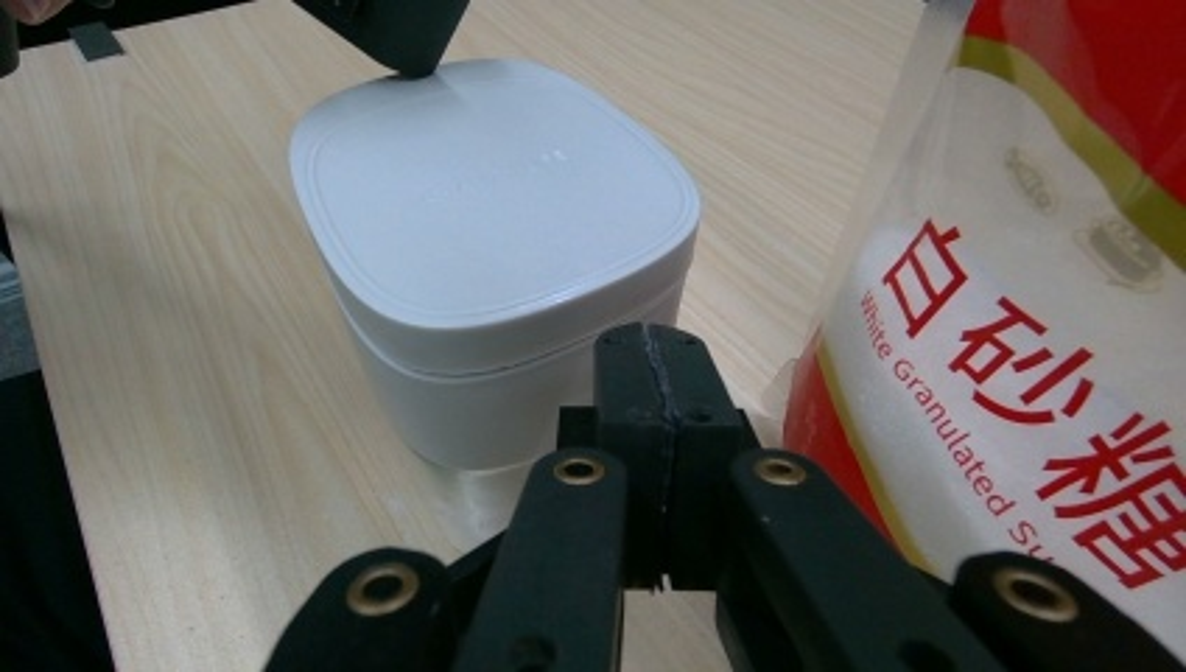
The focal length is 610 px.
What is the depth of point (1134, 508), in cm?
9.2
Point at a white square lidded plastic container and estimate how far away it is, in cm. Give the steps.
Pixel: (490, 211)
Edge pixels: (345, 313), (687, 174)
Size in the image = sqrt((687 - 345)^2 + (313 - 174)^2) = 369 px
Real size ≈ 7.4 cm
Depth = focal length * real size / size in the image = 610 * 7.4 / 369 = 12.2 cm
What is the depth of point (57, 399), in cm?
21.9
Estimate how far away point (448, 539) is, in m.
0.193
